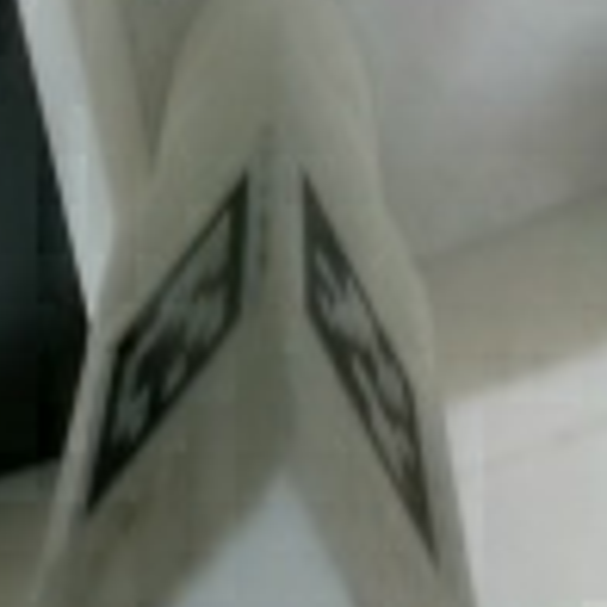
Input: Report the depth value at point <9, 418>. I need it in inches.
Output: 7 inches
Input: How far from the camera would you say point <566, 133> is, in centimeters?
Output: 16 centimeters
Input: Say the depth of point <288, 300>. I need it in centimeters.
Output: 9 centimeters
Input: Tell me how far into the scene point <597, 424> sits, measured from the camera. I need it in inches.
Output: 6 inches
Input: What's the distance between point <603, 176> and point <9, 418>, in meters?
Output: 0.10 meters
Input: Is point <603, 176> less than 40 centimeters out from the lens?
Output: Yes
